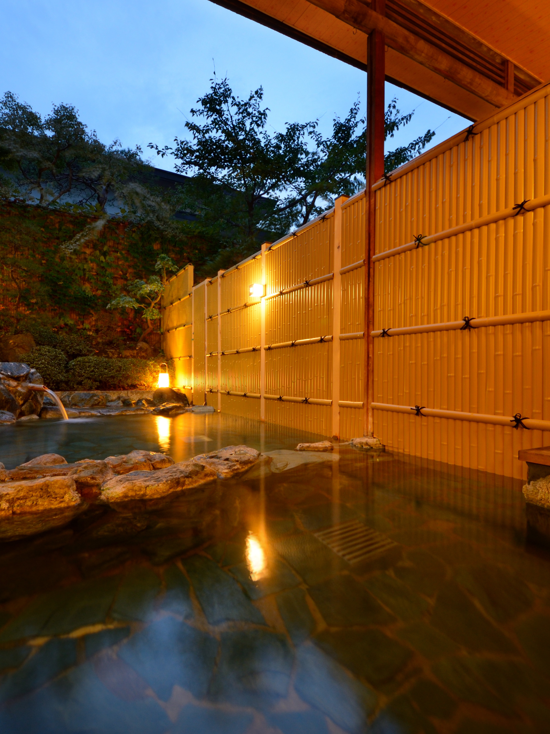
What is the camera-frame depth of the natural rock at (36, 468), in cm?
236.0
